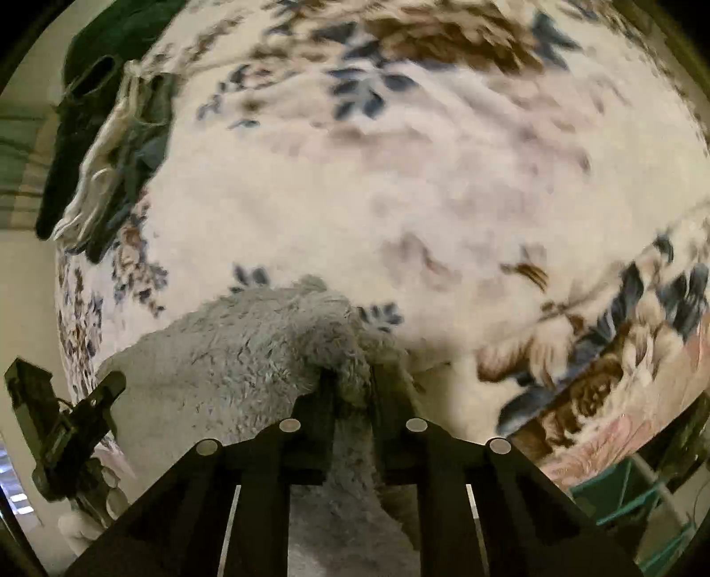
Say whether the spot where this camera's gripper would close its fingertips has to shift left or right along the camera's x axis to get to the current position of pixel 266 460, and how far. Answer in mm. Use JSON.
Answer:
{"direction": "left", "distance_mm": 25}

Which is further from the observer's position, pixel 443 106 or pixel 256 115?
pixel 256 115

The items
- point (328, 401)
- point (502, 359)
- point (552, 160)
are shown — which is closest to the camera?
point (328, 401)

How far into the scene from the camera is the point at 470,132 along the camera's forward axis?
0.481ft

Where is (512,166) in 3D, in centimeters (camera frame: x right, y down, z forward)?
(10.4, -8.9, 14.1)

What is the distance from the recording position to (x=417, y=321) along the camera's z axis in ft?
0.60

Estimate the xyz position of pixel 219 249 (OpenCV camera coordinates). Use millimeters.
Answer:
(-122, -48, 227)

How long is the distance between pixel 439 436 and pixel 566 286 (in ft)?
0.49

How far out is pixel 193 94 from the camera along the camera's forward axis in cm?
25.0

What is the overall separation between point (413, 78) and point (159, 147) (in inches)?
13.32

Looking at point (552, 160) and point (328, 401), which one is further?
point (552, 160)

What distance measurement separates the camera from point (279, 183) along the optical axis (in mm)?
202

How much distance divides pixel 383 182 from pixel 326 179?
0.04 m

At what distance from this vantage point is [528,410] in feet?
0.56

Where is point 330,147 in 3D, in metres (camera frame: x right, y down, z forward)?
(-0.017, -0.118, 0.185)

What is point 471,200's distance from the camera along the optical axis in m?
0.15

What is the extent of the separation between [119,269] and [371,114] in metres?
0.43

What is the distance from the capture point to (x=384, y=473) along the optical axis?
0.216 ft

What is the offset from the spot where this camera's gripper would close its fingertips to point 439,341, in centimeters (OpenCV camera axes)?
(5.9, -0.9, 5.4)

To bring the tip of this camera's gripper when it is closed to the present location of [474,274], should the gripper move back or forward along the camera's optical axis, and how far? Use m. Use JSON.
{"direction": "forward", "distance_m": 0.034}

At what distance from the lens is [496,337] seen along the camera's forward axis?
0.17 metres

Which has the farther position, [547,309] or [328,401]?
[547,309]

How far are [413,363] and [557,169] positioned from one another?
175mm

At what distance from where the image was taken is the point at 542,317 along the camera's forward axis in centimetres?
15.8

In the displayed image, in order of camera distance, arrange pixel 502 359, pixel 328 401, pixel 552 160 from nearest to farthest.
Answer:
pixel 328 401 < pixel 552 160 < pixel 502 359

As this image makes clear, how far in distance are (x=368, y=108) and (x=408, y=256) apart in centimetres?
12.1

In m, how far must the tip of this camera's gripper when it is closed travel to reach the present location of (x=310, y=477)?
0.07
